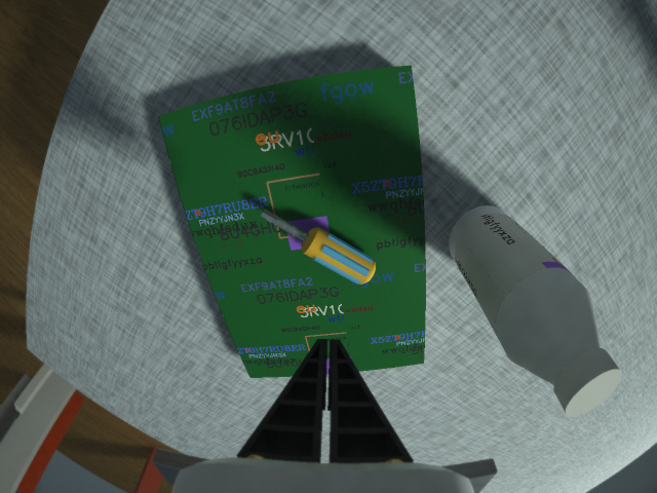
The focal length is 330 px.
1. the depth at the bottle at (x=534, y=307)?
12.4 cm
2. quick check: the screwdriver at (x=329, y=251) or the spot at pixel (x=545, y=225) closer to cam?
the screwdriver at (x=329, y=251)
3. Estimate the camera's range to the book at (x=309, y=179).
19.0 cm
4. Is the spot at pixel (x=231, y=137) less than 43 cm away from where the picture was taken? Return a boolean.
true
